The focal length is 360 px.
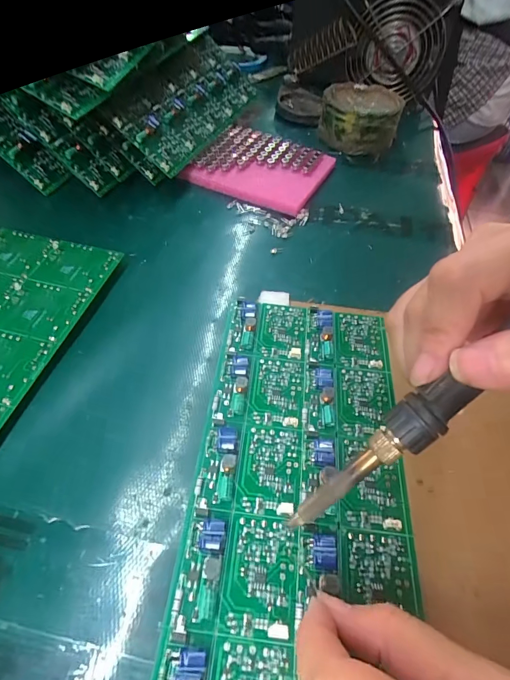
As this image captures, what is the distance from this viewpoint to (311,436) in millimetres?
197

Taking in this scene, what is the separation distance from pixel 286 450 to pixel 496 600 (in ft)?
0.377

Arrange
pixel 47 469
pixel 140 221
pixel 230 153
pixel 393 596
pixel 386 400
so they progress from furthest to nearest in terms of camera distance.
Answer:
pixel 230 153, pixel 140 221, pixel 386 400, pixel 47 469, pixel 393 596

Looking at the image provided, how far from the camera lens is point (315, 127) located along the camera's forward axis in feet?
1.390

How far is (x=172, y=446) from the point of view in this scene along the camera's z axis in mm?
204

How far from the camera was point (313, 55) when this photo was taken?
1.353ft

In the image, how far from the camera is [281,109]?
0.435 metres

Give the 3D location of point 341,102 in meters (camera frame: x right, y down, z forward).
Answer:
(0.100, -0.274, 0.416)

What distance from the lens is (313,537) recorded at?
6.51 inches

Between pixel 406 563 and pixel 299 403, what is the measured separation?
0.297 feet

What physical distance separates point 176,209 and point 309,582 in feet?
0.979

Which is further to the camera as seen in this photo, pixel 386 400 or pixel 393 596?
pixel 386 400

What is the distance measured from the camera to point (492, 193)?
1.751 m

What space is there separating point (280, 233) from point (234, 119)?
6.78 inches

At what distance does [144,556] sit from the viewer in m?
0.171

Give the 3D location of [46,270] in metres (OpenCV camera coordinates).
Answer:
(-0.153, -0.051, 0.265)

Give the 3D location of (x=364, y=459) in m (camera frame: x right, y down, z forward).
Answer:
(0.046, 0.050, 0.151)

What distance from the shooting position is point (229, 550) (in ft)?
0.535

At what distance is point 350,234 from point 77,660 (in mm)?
330

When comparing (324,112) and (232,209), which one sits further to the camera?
(324,112)

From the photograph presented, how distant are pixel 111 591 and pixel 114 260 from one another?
21.1 centimetres

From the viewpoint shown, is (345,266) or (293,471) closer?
(293,471)

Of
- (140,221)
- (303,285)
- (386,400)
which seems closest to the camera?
(386,400)
